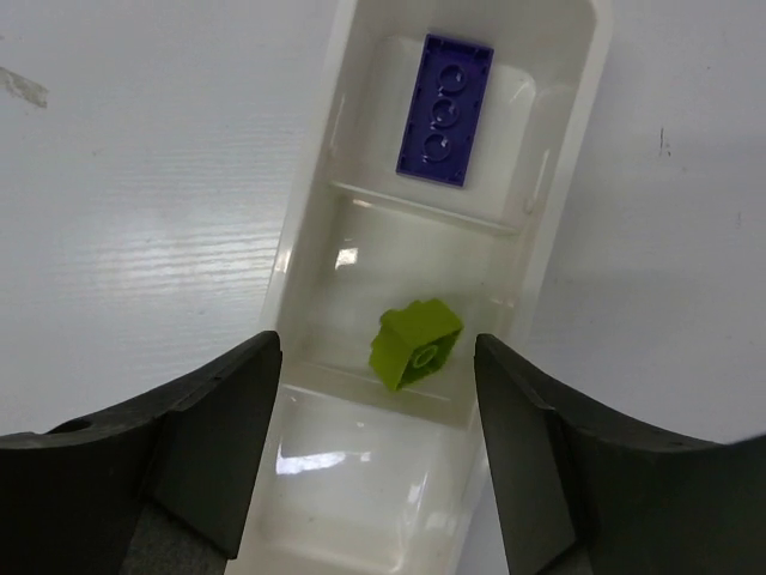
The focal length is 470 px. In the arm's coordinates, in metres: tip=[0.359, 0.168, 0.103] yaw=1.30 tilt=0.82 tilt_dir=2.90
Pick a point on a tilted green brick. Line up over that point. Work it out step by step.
Tilted green brick: at (417, 344)
Where the gripper would land: (383, 327)
Gap right in the picture ≈ 0.014 m
Gap up in the picture ≈ -0.006 m
Picture right, in the arm's axes = (cos(yaw), sin(yaw)) = (cos(1.30), sin(1.30)) = (0.267, 0.964)
Picture up, in the arm's axes = (-sin(yaw), cos(yaw)) = (-0.964, 0.267)
Move = gap right × picture right + gap up × picture up = 0.014 × (0.267, 0.964) + (-0.006) × (-0.964, 0.267) = (0.010, 0.012) m
New position = tip + move = (0.359, 0.168) + (0.010, 0.012) = (0.369, 0.180) m
Distance to move = √(0.010² + 0.012²) = 0.016 m
Lined up before moving (within 0.02 m)? 0.016 < 0.02, so yes
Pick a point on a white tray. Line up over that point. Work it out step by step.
White tray: at (309, 228)
Where the gripper would land: (383, 327)
Gap right in the picture ≈ -0.029 m
Gap up in the picture ≈ 0.039 m
Picture right, in the arm's axes = (cos(yaw), sin(yaw)) = (cos(1.30), sin(1.30)) = (0.267, 0.964)
Picture up, in the arm's axes = (-sin(yaw), cos(yaw)) = (-0.964, 0.267)
Move = gap right × picture right + gap up × picture up = -0.029 × (0.267, 0.964) + 0.039 × (-0.964, 0.267) = (-0.045, -0.018) m
New position = tip + move = (0.359, 0.168) + (-0.045, -0.018) = (0.314, 0.150) m
Distance to move = √((-0.045)² + (-0.018)²) = 0.048 m
Lined up before moving (within 0.02 m)? 0.048 ≥ 0.02, so no
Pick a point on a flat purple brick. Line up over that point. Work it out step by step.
Flat purple brick: at (444, 108)
Where the gripper would land: (383, 327)
Gap right in the picture ≈ 0.026 m
Gap up in the picture ≈ 0.097 m
Picture right, in the arm's axes = (cos(yaw), sin(yaw)) = (cos(1.30), sin(1.30)) = (0.267, 0.964)
Picture up, in the arm's axes = (-sin(yaw), cos(yaw)) = (-0.964, 0.267)
Move = gap right × picture right + gap up × picture up = 0.026 × (0.267, 0.964) + 0.097 × (-0.964, 0.267) = (-0.087, 0.051) m
New position = tip + move = (0.359, 0.168) + (-0.087, 0.051) = (0.272, 0.219) m
Distance to move = √((-0.087)² + 0.051²) = 0.101 m
Lined up before moving (within 0.02 m)? 0.101 ≥ 0.02, so no
